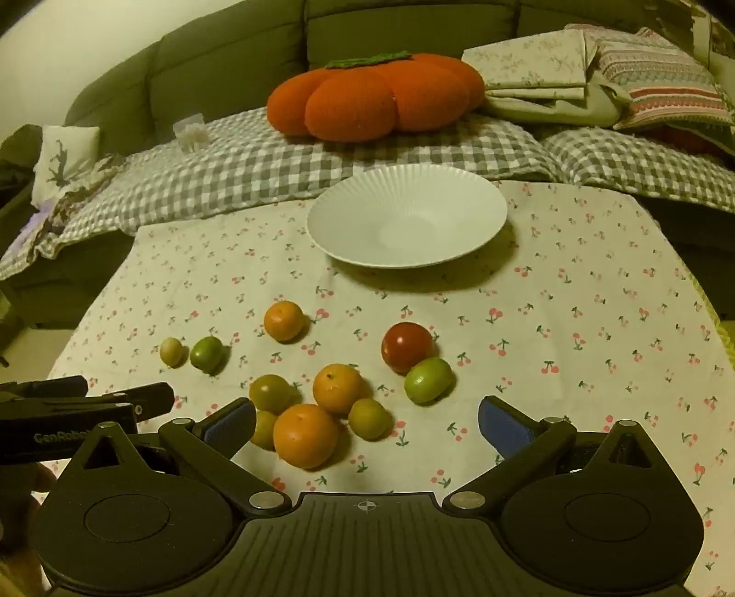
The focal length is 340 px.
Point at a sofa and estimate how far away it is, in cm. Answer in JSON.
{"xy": [220, 69], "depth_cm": 76.6}
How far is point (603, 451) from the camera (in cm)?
6.4
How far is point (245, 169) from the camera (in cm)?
47.2
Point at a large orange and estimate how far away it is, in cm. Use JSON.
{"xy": [305, 436], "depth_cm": 20.2}
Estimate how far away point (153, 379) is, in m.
0.29
